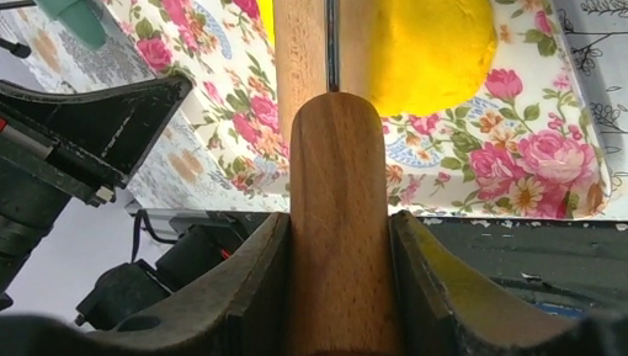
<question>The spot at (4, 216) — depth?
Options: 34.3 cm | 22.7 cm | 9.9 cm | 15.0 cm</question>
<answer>34.3 cm</answer>
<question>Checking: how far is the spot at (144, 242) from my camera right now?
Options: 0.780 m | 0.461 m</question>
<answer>0.780 m</answer>
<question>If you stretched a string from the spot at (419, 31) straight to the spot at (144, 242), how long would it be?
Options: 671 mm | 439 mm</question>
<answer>671 mm</answer>
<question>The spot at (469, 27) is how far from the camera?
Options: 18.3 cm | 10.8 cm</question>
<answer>18.3 cm</answer>
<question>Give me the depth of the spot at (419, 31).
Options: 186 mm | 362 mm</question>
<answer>186 mm</answer>
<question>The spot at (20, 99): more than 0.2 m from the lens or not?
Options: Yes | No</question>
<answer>Yes</answer>
